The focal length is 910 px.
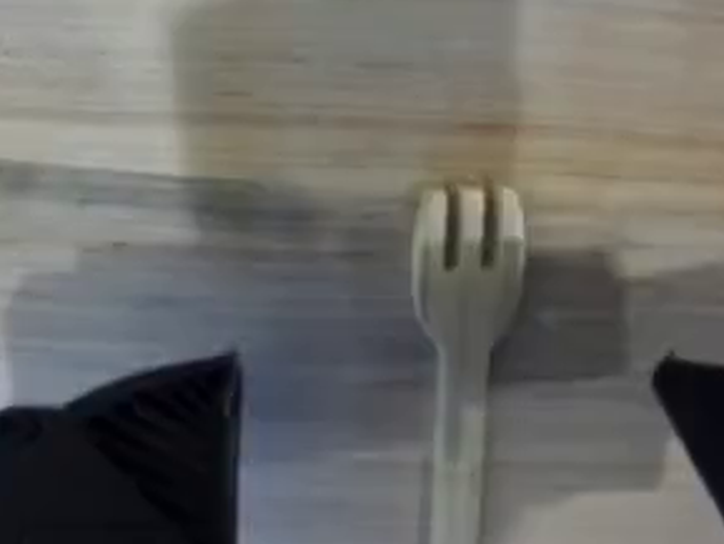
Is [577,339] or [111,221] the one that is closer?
[111,221]

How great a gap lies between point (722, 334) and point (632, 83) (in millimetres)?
68

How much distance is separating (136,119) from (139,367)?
0.057 meters

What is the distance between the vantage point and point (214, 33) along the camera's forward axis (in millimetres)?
188

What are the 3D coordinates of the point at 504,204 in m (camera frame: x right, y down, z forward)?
(0.031, -0.015, 0.210)

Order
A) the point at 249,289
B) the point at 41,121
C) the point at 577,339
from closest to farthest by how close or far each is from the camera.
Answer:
the point at 41,121 → the point at 249,289 → the point at 577,339

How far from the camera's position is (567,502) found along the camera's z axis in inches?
9.54

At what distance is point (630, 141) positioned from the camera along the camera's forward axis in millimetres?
215

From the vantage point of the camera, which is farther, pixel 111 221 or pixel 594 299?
pixel 594 299

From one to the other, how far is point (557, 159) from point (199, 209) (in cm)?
8.1

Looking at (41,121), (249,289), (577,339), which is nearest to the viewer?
(41,121)

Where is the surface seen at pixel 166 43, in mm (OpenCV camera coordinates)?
(-40, -47, 187)

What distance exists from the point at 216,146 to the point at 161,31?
2.6 centimetres

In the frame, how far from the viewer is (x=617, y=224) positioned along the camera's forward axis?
0.221 m

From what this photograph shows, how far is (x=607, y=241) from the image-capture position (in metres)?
0.222

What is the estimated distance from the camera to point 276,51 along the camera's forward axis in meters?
0.192

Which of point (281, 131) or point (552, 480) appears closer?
point (281, 131)

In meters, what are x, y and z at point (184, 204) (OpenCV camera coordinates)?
(-0.039, -0.015, 0.197)

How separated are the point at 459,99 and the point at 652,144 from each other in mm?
46

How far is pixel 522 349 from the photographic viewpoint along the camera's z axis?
0.740ft

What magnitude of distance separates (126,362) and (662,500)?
0.145 metres

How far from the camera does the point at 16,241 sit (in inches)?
7.53

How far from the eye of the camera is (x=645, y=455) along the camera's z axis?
0.796 feet
